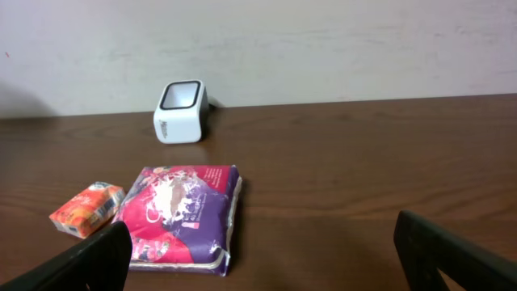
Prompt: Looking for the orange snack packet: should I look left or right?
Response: left

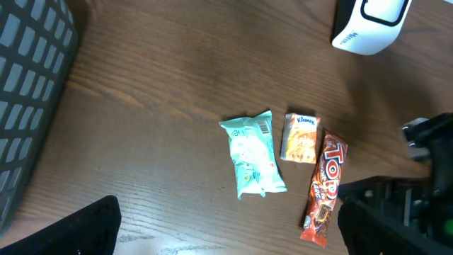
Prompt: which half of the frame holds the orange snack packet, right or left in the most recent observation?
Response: right

